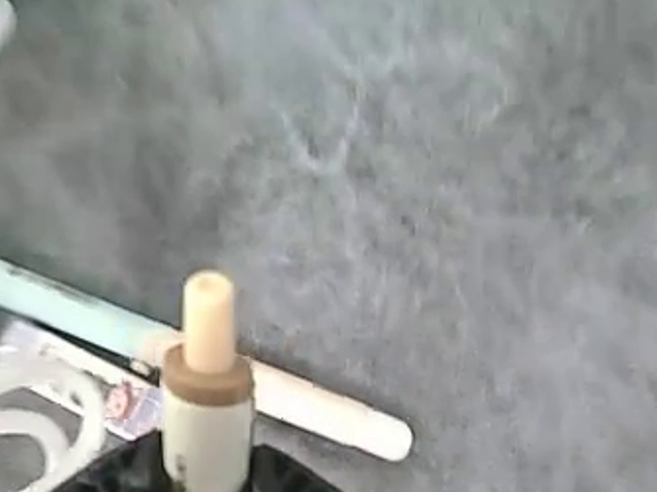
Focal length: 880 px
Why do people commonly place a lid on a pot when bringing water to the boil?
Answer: The lid traps heat and steam, so the water boils sooner.
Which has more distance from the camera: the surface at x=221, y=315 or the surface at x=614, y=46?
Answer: surface at x=614, y=46
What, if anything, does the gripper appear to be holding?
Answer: A cream, pen-like object with a brown band
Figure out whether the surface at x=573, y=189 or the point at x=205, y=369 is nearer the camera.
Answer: point at x=205, y=369
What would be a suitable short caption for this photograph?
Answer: Pale cylindrical objects against a mottled grey surface
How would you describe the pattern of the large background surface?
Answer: It has a cloudy, mottled pattern in shades of grey.
